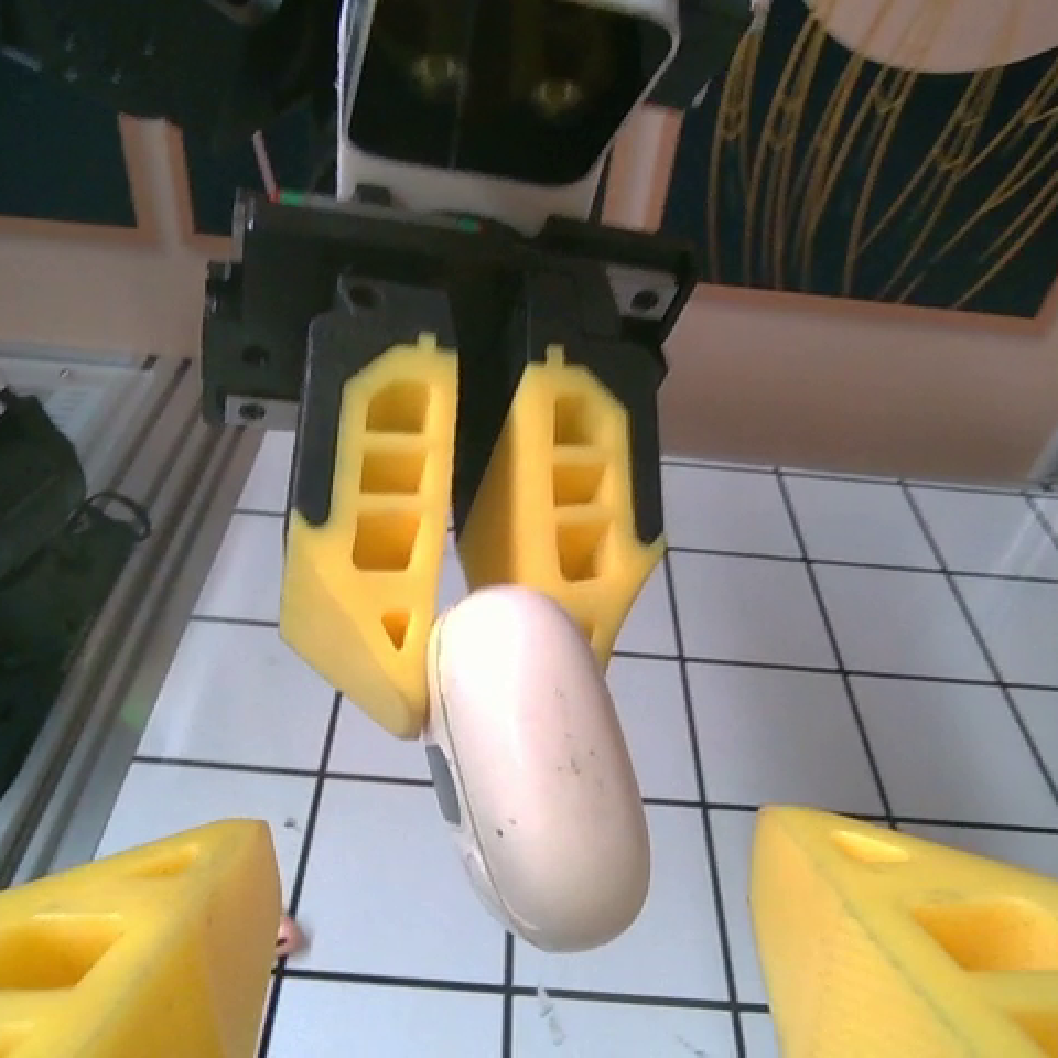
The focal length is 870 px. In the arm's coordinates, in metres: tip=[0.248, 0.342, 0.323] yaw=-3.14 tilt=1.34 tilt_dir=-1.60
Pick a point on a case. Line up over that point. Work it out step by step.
Case: at (536, 761)
Where the gripper would land: below the image
Gap right in the image ≈ 0.005 m
Gap up in the image ≈ 0.017 m
Image right, in the arm's axes = (cos(yaw), sin(yaw)) = (cos(-3.14), sin(-3.14)) = (-1.000, -0.002)
Image up, in the arm's axes = (-sin(yaw), cos(yaw)) = (0.002, -1.000)
Move = gap right · image right + gap up · image up = 0.005 · (-1.000, -0.002) + 0.017 · (0.002, -1.000) = (-0.005, -0.017) m
Goal = tip + move = (0.248, 0.342) + (-0.005, -0.017) = (0.243, 0.325) m
Distance to move = √((-0.005)² + (-0.017)²) = 0.018 m
Lined up before moving (within 0.02 m)? 0.018 < 0.02, so yes
